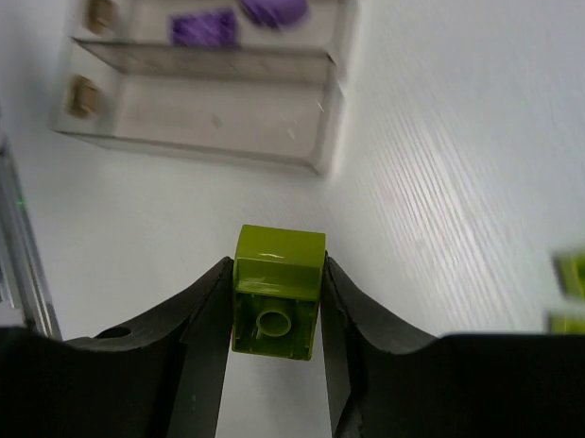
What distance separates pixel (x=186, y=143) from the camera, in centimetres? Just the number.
34.7
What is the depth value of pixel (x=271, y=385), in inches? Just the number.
12.3
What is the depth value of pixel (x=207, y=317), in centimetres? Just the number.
9.4
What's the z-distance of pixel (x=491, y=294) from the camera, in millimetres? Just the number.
273
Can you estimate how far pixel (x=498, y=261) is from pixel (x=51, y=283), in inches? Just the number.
16.4
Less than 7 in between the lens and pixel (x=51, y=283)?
no
